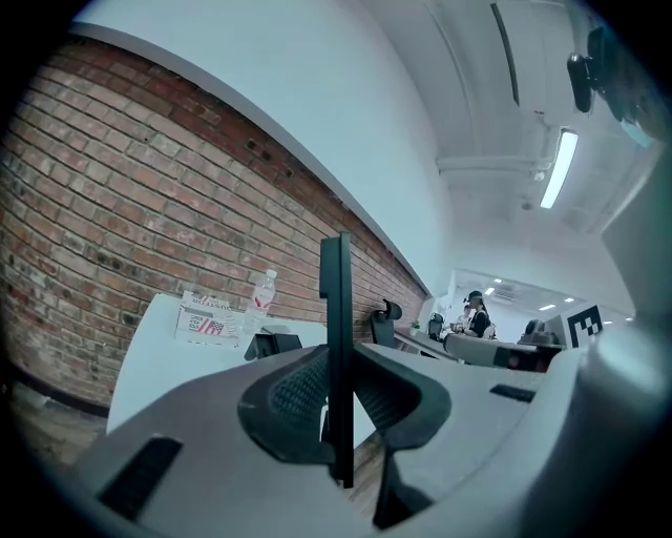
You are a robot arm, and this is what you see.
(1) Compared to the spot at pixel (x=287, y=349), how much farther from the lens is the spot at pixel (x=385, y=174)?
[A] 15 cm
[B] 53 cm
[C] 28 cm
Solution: [B]
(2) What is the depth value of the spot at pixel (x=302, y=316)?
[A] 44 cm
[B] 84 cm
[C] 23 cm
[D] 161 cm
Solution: [B]
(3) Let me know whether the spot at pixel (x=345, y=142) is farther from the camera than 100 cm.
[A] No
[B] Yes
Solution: [A]
